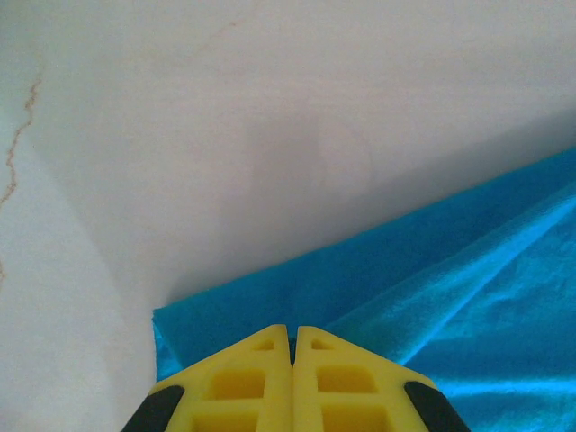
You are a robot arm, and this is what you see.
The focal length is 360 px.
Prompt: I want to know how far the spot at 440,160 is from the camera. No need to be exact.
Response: Approx. 14 centimetres

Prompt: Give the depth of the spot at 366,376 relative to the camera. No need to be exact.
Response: Approx. 7 centimetres

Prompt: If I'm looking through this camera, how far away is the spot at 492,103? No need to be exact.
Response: Approx. 14 centimetres

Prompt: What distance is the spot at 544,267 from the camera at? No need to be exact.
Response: Approx. 15 centimetres

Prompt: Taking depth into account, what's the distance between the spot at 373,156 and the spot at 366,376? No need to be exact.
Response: Approx. 9 centimetres

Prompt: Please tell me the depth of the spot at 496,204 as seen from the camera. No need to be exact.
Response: Approx. 15 centimetres

